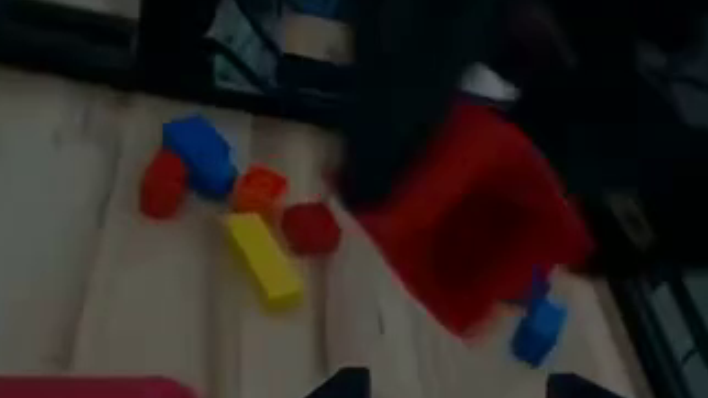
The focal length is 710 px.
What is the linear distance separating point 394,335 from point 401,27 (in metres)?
0.346

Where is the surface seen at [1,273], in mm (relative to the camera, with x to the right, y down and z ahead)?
(-205, 45, 427)

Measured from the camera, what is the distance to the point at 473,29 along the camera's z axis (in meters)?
0.141

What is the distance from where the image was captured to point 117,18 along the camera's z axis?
62.0 cm

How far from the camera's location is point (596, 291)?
566mm

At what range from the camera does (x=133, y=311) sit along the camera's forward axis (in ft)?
1.418

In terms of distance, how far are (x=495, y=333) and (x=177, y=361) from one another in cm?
22.2

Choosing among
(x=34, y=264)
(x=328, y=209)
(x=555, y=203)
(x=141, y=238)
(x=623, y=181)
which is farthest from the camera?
(x=328, y=209)

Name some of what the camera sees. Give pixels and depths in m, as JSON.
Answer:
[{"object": "held block", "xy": [469, 207], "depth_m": 0.134}]

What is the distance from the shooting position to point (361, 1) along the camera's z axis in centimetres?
16.3

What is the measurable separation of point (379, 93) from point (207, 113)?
472mm

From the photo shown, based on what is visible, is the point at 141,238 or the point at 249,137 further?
the point at 249,137

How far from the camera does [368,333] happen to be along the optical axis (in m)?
0.468

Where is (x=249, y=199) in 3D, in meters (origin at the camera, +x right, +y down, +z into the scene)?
(-0.072, 0.001, 0.513)

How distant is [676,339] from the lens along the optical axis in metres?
0.530

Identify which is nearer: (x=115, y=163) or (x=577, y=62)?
(x=577, y=62)

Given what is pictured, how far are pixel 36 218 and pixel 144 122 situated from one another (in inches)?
5.08

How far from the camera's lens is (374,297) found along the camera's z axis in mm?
494
